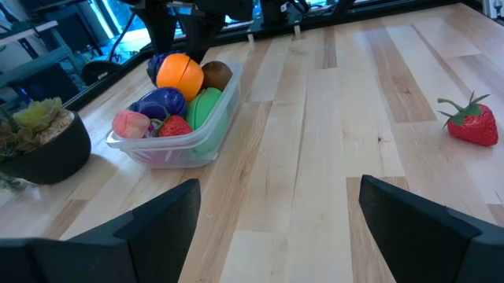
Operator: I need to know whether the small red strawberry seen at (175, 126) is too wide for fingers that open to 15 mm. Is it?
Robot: yes
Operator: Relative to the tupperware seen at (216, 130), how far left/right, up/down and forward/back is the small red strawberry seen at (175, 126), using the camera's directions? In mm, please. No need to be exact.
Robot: 36 to the left, 1 up, 29 back
